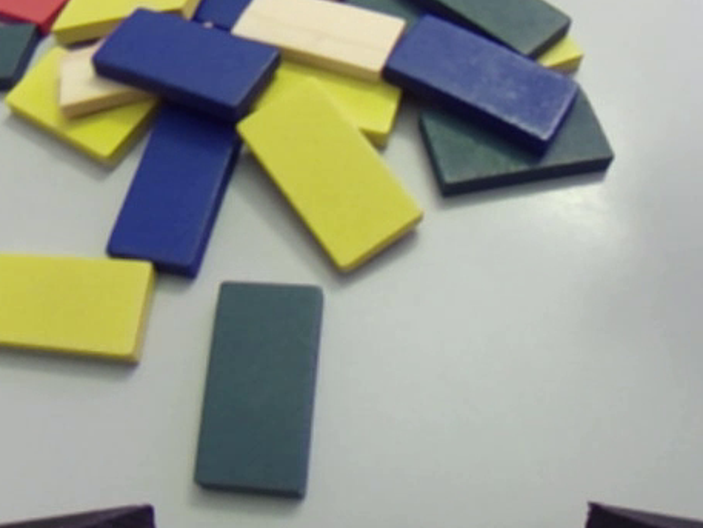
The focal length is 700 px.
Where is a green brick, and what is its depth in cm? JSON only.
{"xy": [254, 433], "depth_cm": 13.2}
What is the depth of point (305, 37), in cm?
15.6
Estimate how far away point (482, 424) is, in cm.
13.6
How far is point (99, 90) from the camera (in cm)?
15.2
